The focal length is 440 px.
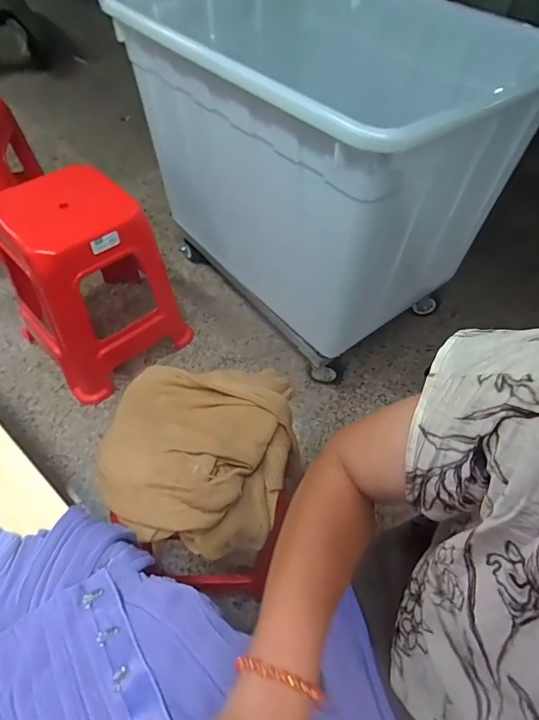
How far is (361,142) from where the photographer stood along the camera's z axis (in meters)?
0.66

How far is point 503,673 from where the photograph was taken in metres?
0.28

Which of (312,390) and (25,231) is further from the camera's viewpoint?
(312,390)

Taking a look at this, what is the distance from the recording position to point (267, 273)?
122.3 cm

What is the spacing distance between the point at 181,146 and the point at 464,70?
737mm

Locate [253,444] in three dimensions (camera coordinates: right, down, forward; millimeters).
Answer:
(-25, 136, 712)

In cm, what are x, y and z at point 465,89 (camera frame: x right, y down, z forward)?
(51.2, -70.8, 115.4)

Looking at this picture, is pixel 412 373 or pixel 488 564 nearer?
pixel 488 564

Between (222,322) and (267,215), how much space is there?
46.9 centimetres

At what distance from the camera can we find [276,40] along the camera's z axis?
1.43 meters

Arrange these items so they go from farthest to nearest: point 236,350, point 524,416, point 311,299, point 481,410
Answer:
point 236,350, point 311,299, point 481,410, point 524,416

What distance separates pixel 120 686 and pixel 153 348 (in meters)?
1.11

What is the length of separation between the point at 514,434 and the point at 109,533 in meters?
0.38

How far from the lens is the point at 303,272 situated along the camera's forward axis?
116.3 cm

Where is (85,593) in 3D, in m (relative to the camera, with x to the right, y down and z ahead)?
(-0.161, 0.205, 0.387)

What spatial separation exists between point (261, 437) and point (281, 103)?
55.5cm

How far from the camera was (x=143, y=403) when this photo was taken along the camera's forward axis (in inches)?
30.98

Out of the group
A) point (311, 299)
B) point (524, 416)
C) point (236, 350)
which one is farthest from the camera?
point (236, 350)

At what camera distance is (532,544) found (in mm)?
250

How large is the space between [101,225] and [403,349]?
94.6cm

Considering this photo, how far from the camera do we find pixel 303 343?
4.007ft

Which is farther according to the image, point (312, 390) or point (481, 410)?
point (312, 390)

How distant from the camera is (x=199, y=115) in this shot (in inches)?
39.74
